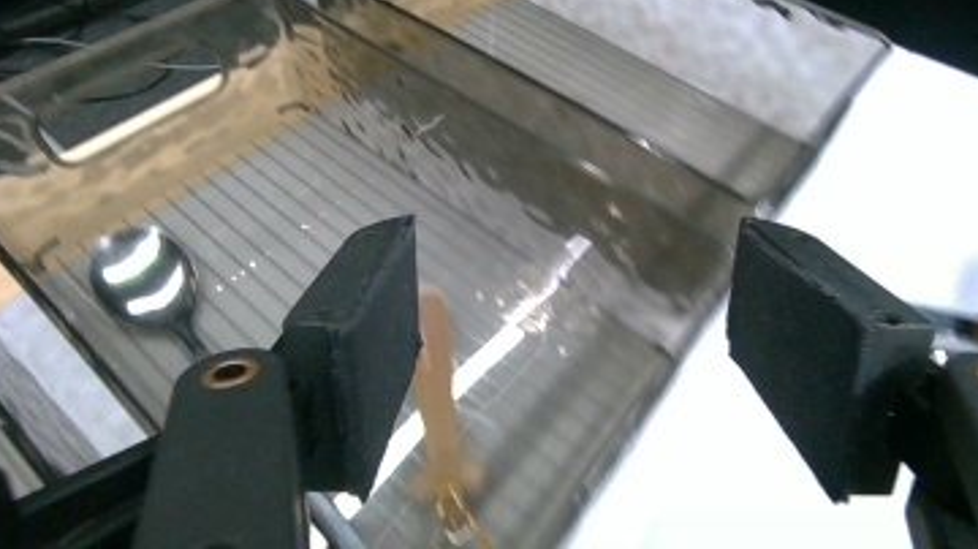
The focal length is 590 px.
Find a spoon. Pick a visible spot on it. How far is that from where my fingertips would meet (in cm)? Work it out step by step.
Where the fingertips would meet: pixel (574, 262), depth ~ 11.4 cm
Spoon: pixel (142, 270), depth ~ 24.2 cm
Forward = object depth - fingertip depth = 24.2 - 11.4 = 12.8 cm
Right of the fingertips ~ -16.7 cm
Down from the fingertips ~ 1.2 cm
Distance = sqrt(forward**2 + right**2 + down**2) = sqrt(12.8**2 + (-16.7)**2 + 1.2**2) = 21.1 cm
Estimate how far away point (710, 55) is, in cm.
35.1
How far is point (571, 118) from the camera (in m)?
0.241
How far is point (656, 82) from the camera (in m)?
0.370
